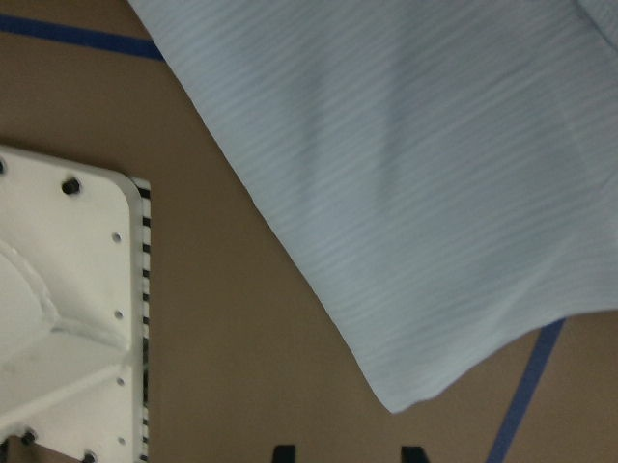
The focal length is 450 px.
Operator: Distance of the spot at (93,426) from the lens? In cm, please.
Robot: Around 37.2 cm.
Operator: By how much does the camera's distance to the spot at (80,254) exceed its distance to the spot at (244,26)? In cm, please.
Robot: Around 7.7 cm.
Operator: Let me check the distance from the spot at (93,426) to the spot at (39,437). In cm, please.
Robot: Around 6.5 cm.
